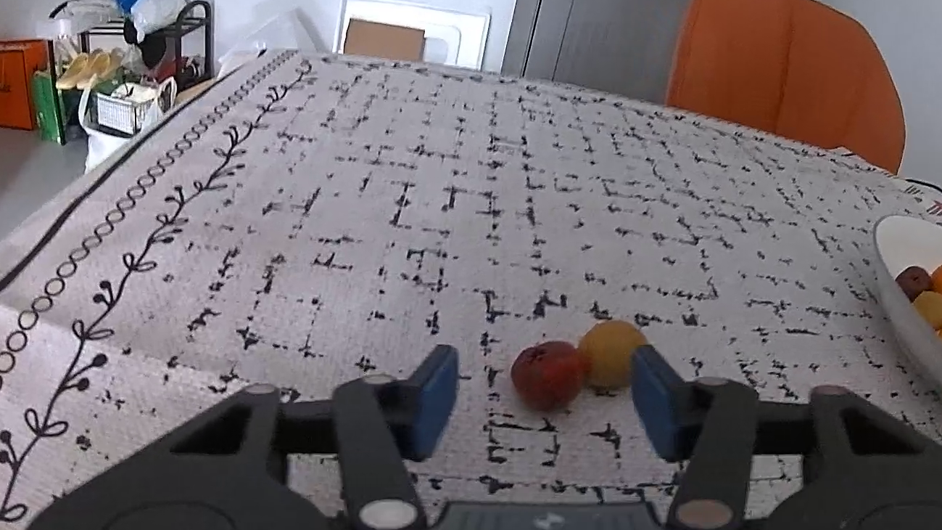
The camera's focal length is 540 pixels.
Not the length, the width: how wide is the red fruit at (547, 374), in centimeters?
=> 2.7 centimeters
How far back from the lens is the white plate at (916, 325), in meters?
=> 0.222 meters
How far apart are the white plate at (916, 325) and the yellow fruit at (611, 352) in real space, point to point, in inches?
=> 6.5 inches
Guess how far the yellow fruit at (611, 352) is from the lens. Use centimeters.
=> 18.7 centimeters
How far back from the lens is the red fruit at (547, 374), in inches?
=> 6.8 inches
